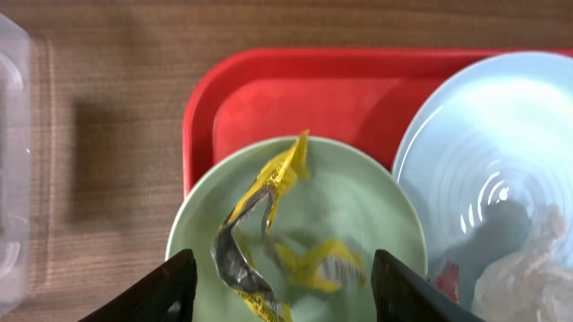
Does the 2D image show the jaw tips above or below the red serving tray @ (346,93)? Below
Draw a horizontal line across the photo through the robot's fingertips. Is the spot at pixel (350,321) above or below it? Below
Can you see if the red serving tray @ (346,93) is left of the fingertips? No
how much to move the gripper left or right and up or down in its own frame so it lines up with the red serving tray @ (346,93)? Right 3.9 centimetres, up 3.0 centimetres
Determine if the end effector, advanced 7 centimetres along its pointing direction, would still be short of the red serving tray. Yes
